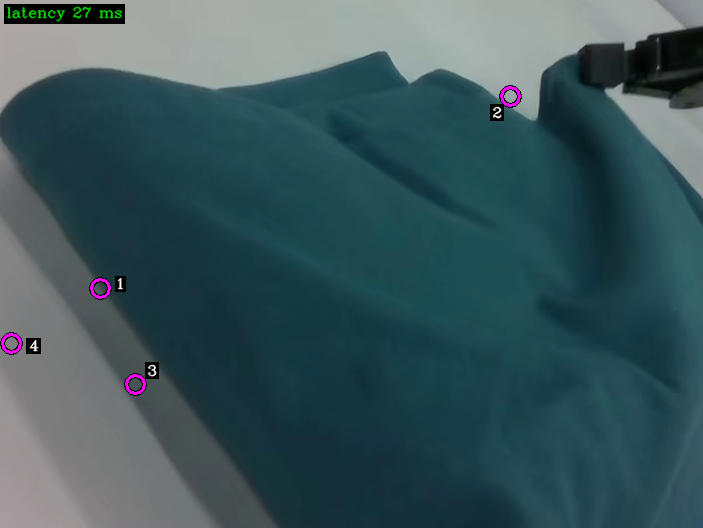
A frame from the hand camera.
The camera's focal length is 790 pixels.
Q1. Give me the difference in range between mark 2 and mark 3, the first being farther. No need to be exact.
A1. I'd say 10 inches.

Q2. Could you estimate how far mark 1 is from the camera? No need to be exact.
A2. That's 9 inches.

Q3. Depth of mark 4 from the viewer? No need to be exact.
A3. I'd say 8 inches.

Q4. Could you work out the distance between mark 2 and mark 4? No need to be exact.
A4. Roughly 13 inches in a straight line.

